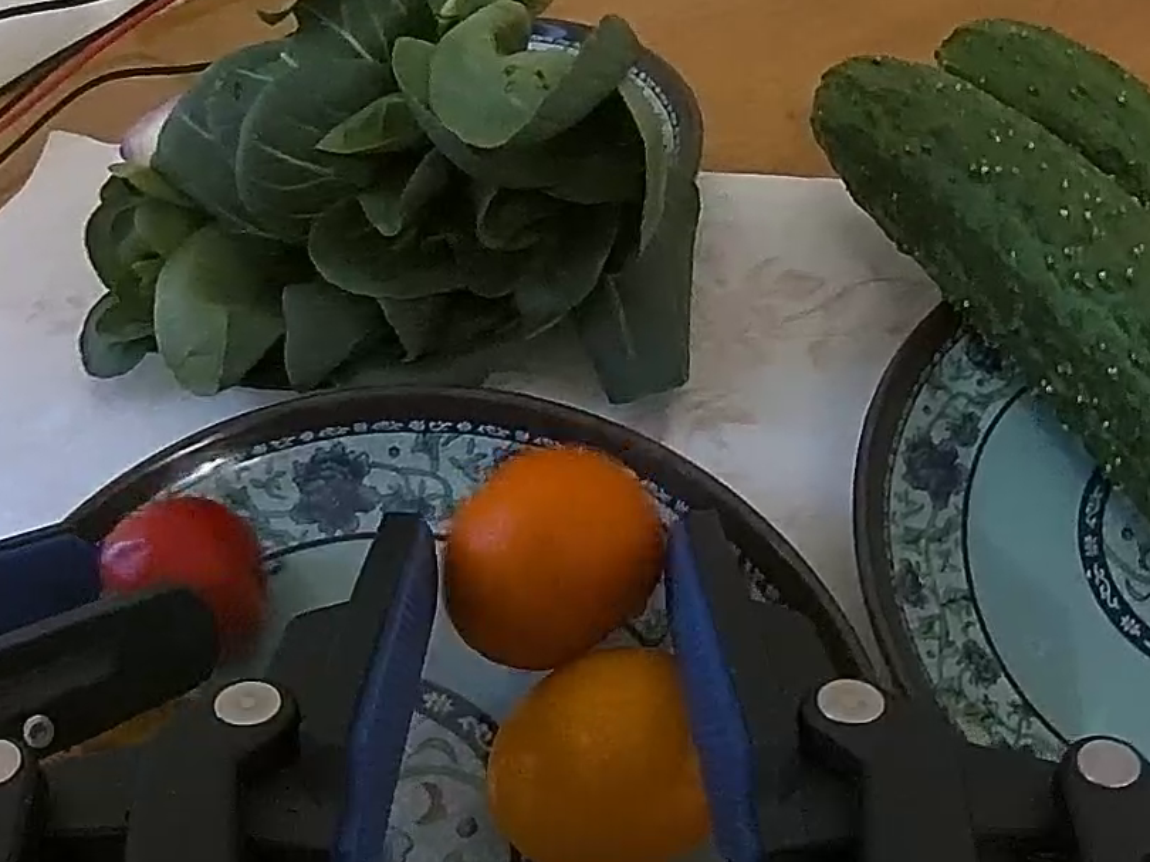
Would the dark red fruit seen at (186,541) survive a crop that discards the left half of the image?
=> no
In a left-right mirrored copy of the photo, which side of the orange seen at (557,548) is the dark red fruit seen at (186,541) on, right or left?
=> right
